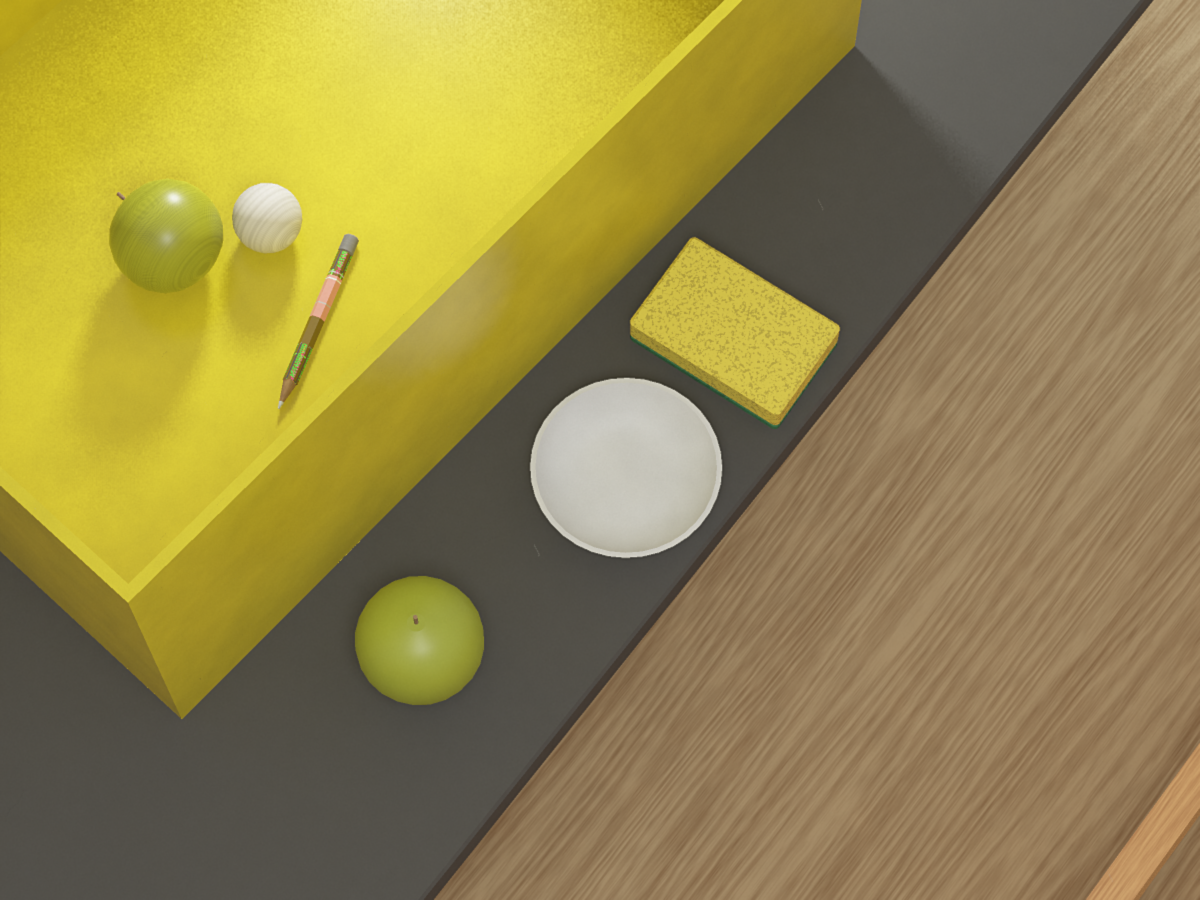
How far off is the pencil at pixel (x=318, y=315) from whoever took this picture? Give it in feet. 6.3
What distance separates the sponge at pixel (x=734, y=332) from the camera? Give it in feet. 6.2
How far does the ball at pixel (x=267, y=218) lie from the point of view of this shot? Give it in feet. 6.3
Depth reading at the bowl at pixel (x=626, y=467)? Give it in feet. 6.2
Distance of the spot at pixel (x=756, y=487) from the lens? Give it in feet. 6.2
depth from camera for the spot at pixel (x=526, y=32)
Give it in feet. 6.6
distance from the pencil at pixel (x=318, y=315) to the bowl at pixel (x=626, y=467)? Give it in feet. 0.7
